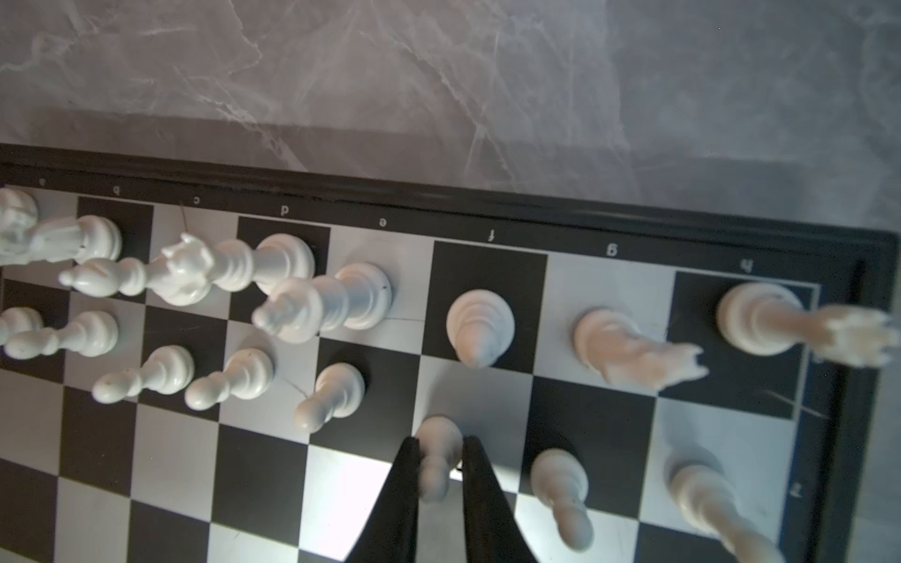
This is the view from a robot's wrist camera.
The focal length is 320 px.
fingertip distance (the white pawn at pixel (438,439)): 5 mm
